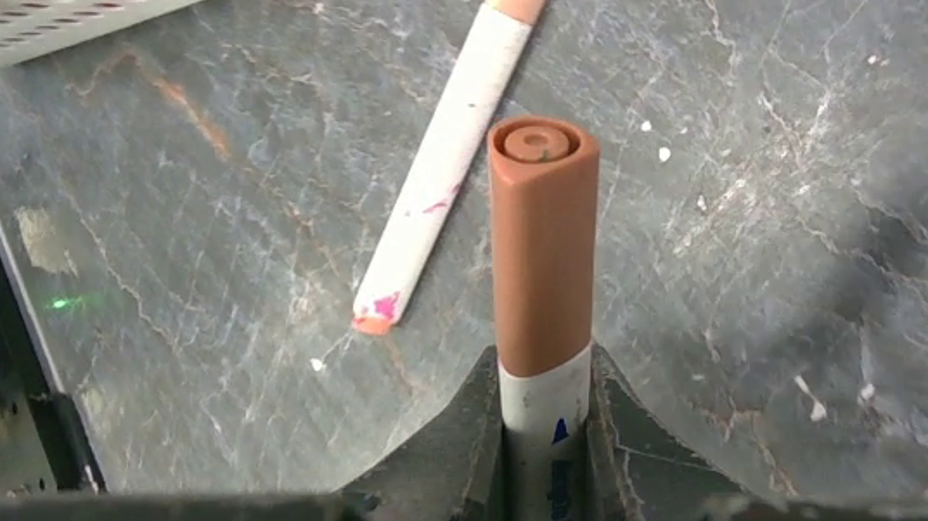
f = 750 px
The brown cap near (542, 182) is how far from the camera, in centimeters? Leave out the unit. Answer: 7.7
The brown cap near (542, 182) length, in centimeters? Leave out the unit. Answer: 3.1
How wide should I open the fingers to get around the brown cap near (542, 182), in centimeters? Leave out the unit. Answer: 1.1
